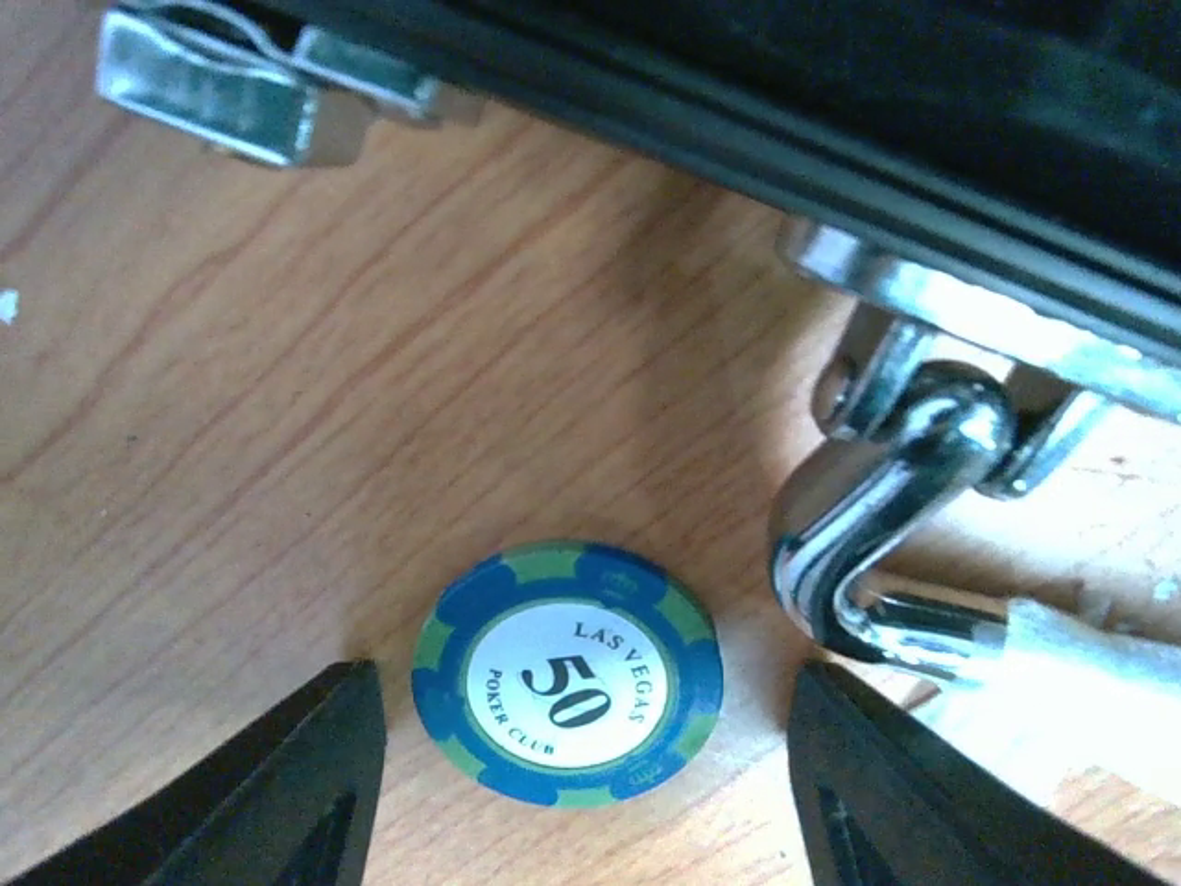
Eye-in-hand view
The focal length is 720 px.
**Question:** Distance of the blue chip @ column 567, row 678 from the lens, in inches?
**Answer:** 3.6

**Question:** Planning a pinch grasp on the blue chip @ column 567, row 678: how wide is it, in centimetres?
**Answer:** 3.9

